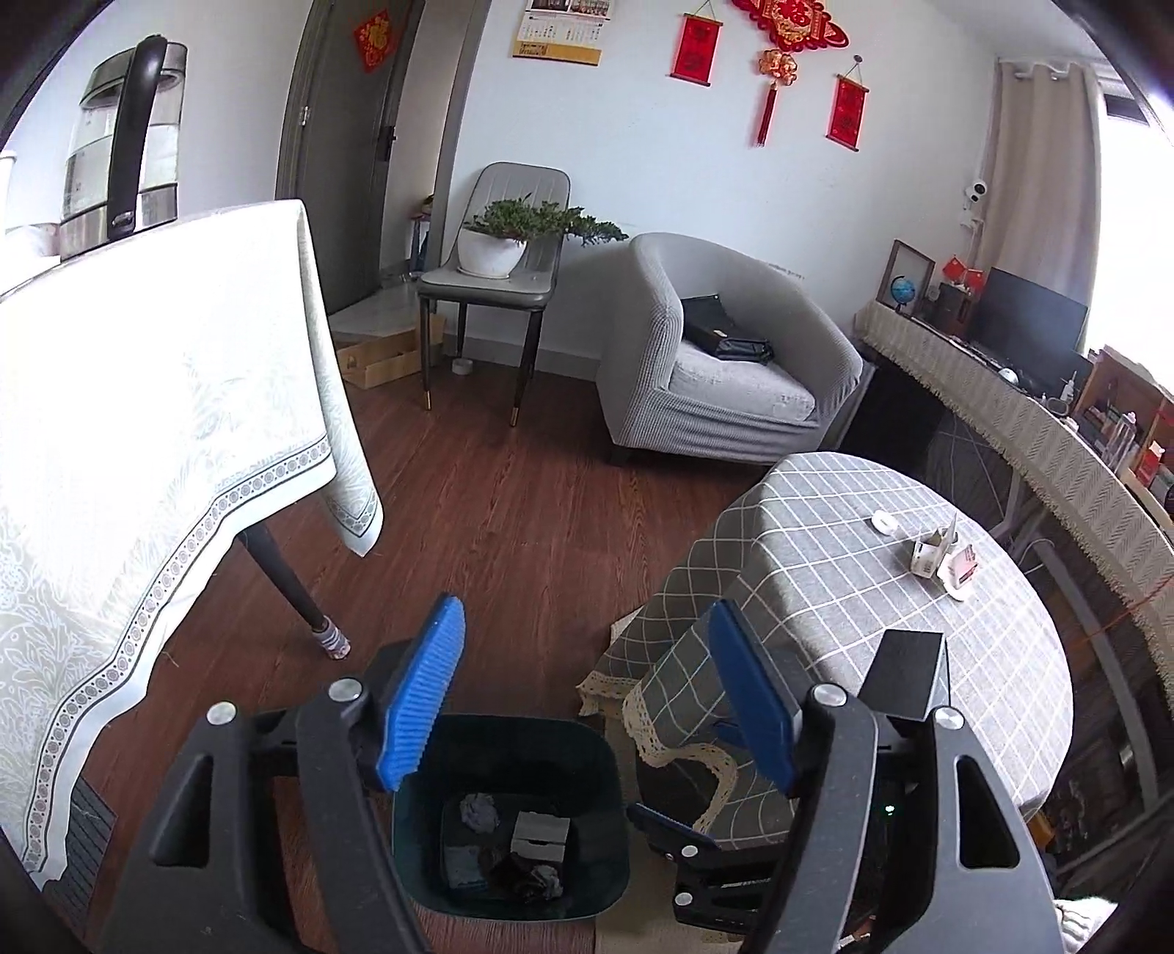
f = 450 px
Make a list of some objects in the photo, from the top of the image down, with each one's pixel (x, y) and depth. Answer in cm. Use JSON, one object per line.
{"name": "white potted plant", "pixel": [491, 244], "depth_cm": 120.1}
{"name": "gray chair", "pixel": [530, 286], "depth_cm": 126.4}
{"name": "black bag", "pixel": [707, 325], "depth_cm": 133.9}
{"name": "gray chair", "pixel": [657, 392], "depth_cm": 113.1}
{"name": "dark green trash bin", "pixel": [563, 768], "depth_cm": 50.6}

